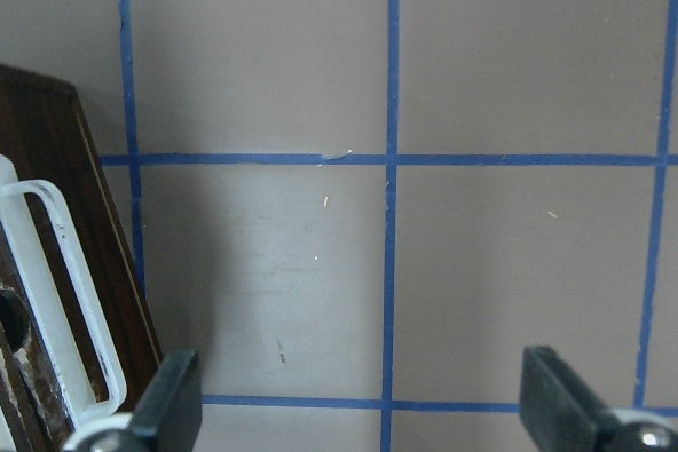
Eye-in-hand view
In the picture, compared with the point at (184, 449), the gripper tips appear higher.
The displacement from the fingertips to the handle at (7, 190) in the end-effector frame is 210 millimeters left, 27 millimeters up and 178 millimeters forward.
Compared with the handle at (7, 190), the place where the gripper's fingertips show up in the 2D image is lower.
